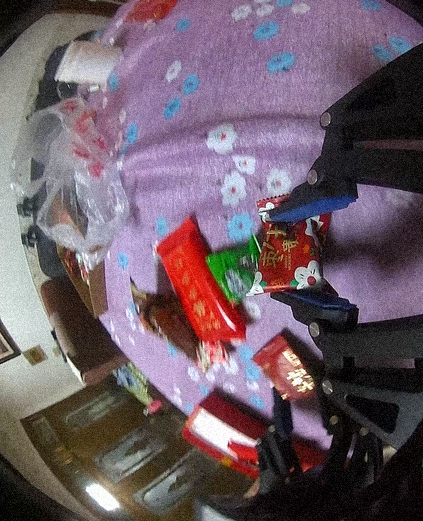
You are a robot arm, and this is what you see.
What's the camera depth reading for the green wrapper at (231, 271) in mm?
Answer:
147 millimetres
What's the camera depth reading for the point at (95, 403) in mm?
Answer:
1850 millimetres
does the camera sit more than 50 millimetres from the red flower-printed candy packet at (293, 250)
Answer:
yes
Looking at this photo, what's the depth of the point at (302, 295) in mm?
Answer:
89 millimetres
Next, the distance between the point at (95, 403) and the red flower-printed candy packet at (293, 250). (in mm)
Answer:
3367 millimetres
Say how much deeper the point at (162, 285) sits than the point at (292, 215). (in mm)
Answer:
123 millimetres
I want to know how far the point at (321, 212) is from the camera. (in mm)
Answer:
86 millimetres
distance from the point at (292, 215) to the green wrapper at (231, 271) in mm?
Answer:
65 millimetres
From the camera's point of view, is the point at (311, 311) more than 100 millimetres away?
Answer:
no
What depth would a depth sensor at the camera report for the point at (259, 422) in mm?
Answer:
191 millimetres
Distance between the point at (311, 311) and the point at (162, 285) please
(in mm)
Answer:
181 millimetres
